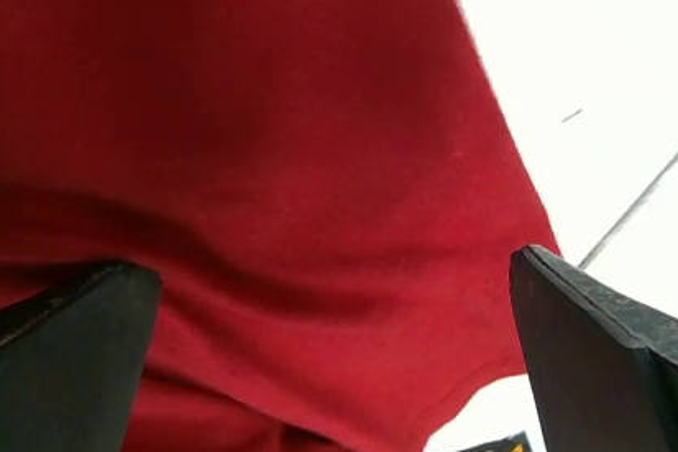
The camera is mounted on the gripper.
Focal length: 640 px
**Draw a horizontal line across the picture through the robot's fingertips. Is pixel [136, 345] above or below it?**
In the picture, pixel [136, 345] is below the robot's fingertips.

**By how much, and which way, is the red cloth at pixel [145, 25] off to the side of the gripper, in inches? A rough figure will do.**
1 inch left to line up with the red cloth at pixel [145, 25].

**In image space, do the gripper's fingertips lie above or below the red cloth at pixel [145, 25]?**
In the picture, the gripper's fingertips are below the red cloth at pixel [145, 25].

